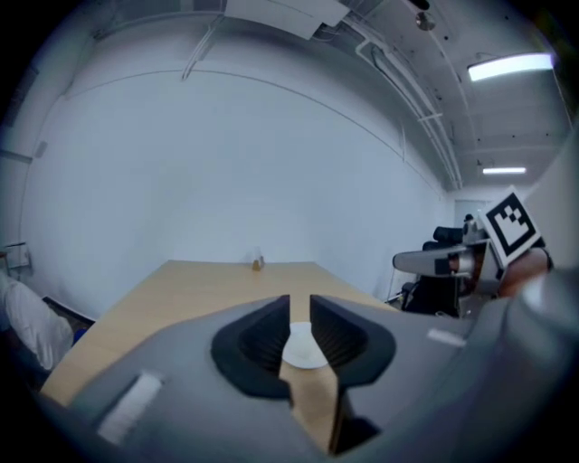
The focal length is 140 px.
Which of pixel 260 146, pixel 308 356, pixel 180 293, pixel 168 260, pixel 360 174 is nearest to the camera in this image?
pixel 308 356

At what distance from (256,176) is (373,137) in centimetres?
146.2

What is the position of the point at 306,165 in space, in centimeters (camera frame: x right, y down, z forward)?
(9.6, -49.7, 98.1)

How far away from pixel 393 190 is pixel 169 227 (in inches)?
88.56

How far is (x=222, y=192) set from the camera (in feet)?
2.550

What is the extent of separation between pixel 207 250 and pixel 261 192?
0.510m

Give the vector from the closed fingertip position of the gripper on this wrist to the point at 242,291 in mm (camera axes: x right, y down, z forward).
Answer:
(-225, 207, 416)

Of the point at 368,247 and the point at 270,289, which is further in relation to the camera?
the point at 368,247

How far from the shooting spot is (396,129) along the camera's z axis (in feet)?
5.063

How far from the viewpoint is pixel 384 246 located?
1479mm

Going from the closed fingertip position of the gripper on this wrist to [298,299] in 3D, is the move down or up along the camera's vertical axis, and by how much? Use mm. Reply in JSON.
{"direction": "down", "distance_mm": 231}

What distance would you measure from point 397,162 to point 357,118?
2.885 ft

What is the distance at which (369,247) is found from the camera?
134.7cm

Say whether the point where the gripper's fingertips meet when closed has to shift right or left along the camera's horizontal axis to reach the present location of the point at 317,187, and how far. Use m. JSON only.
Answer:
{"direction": "right", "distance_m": 0.183}

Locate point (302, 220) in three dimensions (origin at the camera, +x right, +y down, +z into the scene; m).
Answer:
(0.067, -0.073, 1.002)

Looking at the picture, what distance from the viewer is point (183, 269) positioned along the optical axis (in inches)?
23.89

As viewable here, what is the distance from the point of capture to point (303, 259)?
1.030 metres

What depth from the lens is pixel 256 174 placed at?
33.40 inches

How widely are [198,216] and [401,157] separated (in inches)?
100.45

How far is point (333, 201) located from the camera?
1104 millimetres

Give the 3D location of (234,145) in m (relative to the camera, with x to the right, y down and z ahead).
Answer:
(-0.387, -0.560, 0.775)

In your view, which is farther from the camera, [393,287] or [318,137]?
[393,287]

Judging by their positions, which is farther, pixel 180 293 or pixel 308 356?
pixel 180 293

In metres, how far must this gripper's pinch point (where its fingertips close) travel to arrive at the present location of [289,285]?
0.570

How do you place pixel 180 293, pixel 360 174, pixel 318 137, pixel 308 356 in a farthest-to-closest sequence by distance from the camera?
pixel 360 174 > pixel 318 137 > pixel 180 293 > pixel 308 356

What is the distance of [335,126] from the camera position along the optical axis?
1.068m

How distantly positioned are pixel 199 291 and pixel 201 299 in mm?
60
